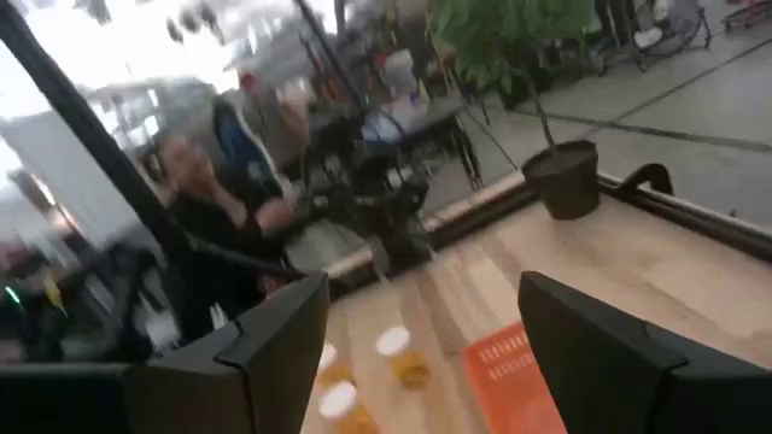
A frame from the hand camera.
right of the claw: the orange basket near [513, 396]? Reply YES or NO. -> YES.
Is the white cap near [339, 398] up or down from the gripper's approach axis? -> To aim directly at the white cap near [339, 398], the end effector must shift, in its own frame, down.
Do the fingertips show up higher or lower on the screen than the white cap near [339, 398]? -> In the camera image, the fingertips appear higher than the white cap near [339, 398].
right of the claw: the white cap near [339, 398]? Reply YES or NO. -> NO.
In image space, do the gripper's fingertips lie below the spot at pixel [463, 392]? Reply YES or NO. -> NO.
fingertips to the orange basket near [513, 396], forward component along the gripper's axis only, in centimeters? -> Looks like 22.0 cm.
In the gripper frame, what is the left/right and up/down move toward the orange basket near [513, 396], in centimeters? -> Move 12.0 cm to the right and 26.0 cm down.
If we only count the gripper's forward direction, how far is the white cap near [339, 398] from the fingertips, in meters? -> 0.243 m in the pointing direction.
